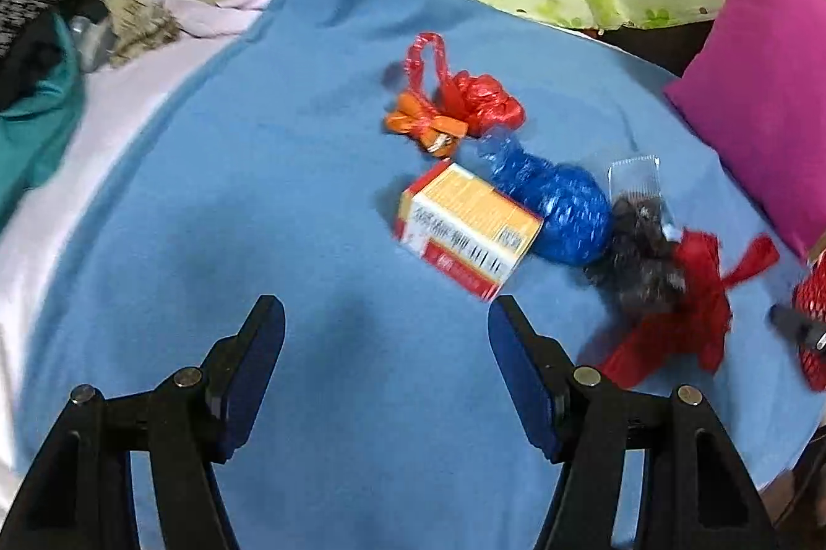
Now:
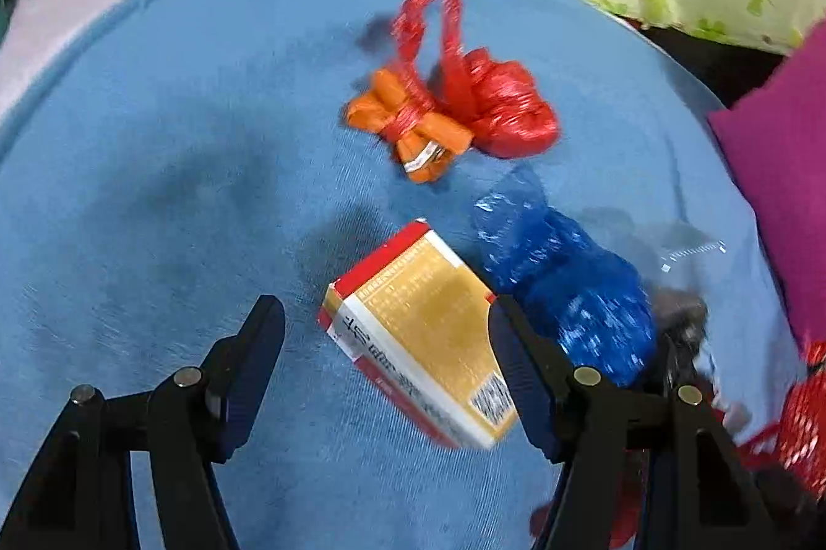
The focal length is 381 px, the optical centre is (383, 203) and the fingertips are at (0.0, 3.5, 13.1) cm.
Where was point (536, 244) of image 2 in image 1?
[519, 166]
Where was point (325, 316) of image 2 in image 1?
[400, 225]
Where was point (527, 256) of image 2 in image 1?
[515, 175]
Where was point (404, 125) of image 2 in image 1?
[423, 125]
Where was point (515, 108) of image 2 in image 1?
[491, 103]
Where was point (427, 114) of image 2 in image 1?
[436, 117]
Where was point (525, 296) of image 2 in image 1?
[519, 195]
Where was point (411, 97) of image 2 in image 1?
[424, 107]
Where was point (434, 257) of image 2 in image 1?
[458, 175]
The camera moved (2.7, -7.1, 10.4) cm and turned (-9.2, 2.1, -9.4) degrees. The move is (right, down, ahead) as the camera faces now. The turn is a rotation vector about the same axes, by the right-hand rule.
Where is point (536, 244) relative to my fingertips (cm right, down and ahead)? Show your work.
Same point in image 1: (519, 166)
Lens distortion: small
With the camera's turn undone = (519, 166) rotated by (9.2, -2.1, 9.4) degrees = (516, 126)
Shift in y = 126 − 244 = -118 px
Pixels from centre = 126 − 203 = -77 px
Depth = (focal length × move down − pixels from centre × move ahead) ÷ shift = (381 × (-7.1) − (-77) × 10.4) ÷ (-118) = (-2705.1 − (-800.8)) ÷ (-118) = -1904.3 ÷ (-118) = 16.1 cm
Right of the camera ≈ 6.9 cm
Down from the camera ≈ 1.8 cm
Offset = (right, down, depth) − fingertips = (6.9, 1.8, 16.1) − (0.0, 3.5, 13.1) = (6.9, -1.7, 3.0) cm
If I closed now, would that point be between the fingertips? no
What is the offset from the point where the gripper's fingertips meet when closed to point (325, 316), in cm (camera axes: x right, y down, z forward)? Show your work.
Same point in image 1: (400, 225)
Lens distortion: small
With the camera's turn undone = (400, 225) rotated by (9.2, -2.1, 9.4) degrees = (387, 165)
Shift in y = 165 − 316 = -151 px
Pixels from centre = 165 − 203 = -38 px
Depth = (focal length × move down − pixels from centre × move ahead) ÷ shift = (381 × (-7.1) − (-38) × 10.4) ÷ (-151) = (-2705.1 − (-395.2)) ÷ (-151) = -2309.9 ÷ (-151) = 15.3 cm
Right of the camera ≈ -2.4 cm
Down from the camera ≈ 4.8 cm
Offset = (right, down, depth) − fingertips = (-2.4, 4.8, 15.3) − (0.0, 3.5, 13.1) = (-2.4, 1.3, 2.2) cm
If I closed now, would that point be between the fingertips? no
